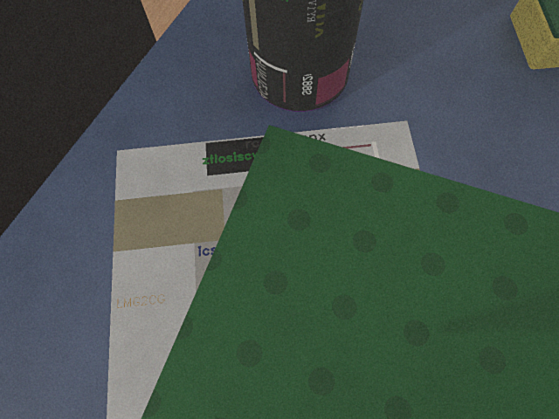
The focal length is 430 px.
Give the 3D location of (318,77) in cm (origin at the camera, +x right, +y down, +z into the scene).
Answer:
(2.5, -8.6, 28.0)

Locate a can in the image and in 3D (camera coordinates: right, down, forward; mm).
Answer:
(300, 50), at (13, -94, 256)

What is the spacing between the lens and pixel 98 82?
2.480 ft

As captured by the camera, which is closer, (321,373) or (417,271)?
(321,373)

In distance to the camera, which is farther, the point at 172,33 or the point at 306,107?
the point at 172,33

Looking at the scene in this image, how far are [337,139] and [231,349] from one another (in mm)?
159

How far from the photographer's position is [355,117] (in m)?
0.316

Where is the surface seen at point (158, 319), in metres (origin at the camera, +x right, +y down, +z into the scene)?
(-0.074, 0.067, 0.264)

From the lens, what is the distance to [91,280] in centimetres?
27.4

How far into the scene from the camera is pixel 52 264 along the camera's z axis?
10.96 inches

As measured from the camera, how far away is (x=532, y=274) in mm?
269

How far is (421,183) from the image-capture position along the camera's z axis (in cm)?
29.4

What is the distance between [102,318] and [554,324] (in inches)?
10.73

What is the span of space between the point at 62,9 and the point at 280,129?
49.9cm

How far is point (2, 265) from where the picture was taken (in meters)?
0.279

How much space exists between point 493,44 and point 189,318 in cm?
30.6

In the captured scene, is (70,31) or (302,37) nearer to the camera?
(302,37)

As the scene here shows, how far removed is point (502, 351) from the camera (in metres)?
0.253
